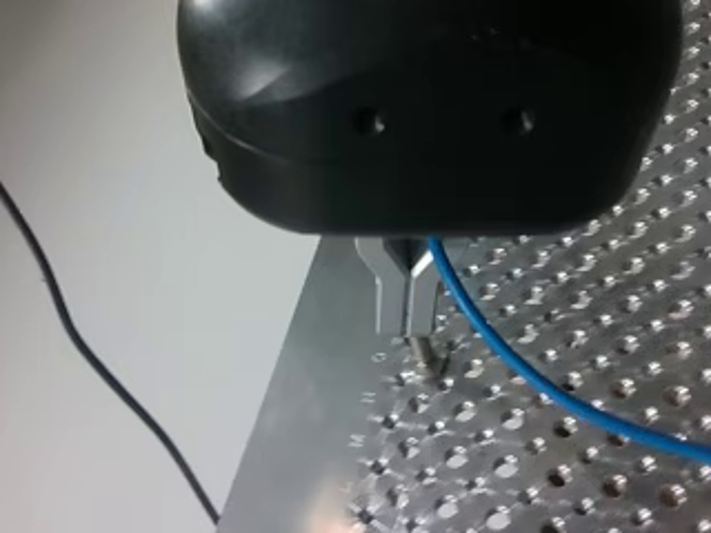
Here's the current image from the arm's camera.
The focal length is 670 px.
(1) Which is closer to the camera if you compare the spot at column 65, row 429 and the spot at column 505, row 329?
Solution: The spot at column 505, row 329
(2) How much extra depth does the spot at column 201, row 400 have over the spot at column 356, row 371? Round it.
Solution: Roughly 0.75 meters
(3) How much farther than the spot at column 658, row 285 is the spot at column 12, row 389 from the camera? Round it.
Solution: Roughly 0.94 meters
(4) Find the distance between the spot at column 405, row 383 and the camera. Round it.
Solution: Roughly 0.30 meters
